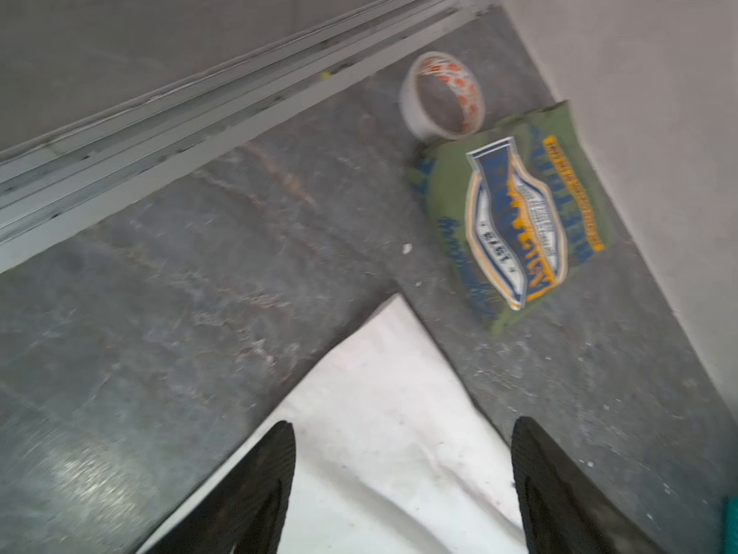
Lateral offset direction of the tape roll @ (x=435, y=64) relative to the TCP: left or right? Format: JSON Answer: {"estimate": "right"}
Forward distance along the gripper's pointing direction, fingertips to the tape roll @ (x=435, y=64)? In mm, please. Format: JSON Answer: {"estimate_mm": 323}
